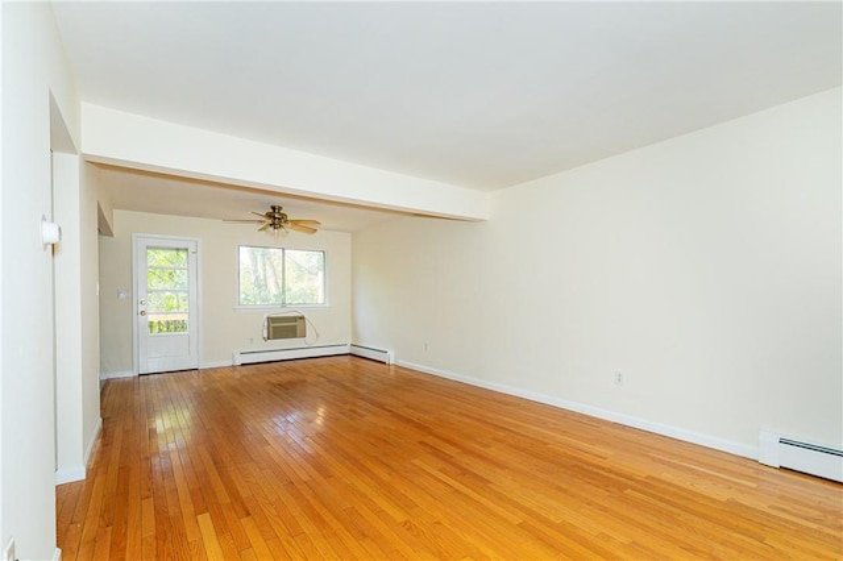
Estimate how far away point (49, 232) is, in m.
1.67
